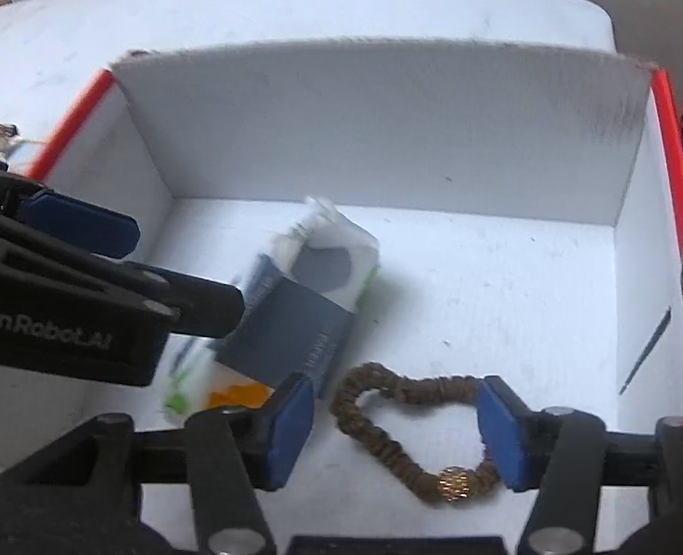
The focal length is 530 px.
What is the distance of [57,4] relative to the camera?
0.658 m

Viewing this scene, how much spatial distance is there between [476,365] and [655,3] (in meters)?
1.155

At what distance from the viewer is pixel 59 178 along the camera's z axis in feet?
0.786

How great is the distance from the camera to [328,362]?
0.783 ft

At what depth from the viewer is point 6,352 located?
0.304 ft

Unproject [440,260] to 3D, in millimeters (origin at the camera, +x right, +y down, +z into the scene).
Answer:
(52, -9, 282)

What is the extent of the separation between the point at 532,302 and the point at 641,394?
0.273 feet

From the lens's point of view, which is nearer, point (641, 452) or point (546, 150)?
point (641, 452)

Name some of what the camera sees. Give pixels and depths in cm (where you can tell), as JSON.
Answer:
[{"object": "brown bead bracelet", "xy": [410, 420]}, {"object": "table", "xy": [362, 8], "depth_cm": 45.1}]

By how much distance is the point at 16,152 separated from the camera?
0.441 metres

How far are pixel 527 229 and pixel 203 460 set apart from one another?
0.795 ft

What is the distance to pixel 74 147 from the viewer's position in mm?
247

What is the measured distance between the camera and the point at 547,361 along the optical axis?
0.239 metres

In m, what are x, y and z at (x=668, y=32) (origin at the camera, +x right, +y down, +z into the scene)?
(0.747, -0.572, 0.995)

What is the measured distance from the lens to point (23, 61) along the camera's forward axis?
56.5cm

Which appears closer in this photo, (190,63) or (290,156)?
(190,63)

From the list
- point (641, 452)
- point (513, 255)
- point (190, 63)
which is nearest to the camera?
point (641, 452)

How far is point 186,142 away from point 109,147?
0.047m
